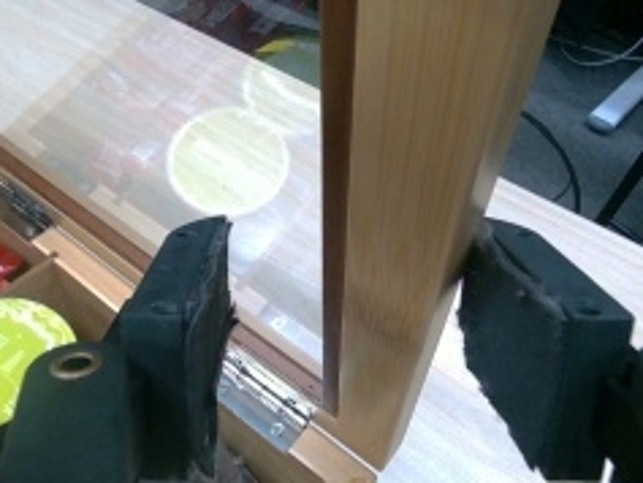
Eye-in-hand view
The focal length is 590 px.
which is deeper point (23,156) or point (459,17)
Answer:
point (23,156)
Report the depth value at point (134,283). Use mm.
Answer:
~226 mm
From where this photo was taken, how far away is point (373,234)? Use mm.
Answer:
~90 mm
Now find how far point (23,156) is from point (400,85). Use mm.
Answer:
~226 mm
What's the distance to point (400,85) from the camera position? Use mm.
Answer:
~69 mm
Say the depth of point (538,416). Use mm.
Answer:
~78 mm
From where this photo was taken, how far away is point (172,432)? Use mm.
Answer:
~73 mm
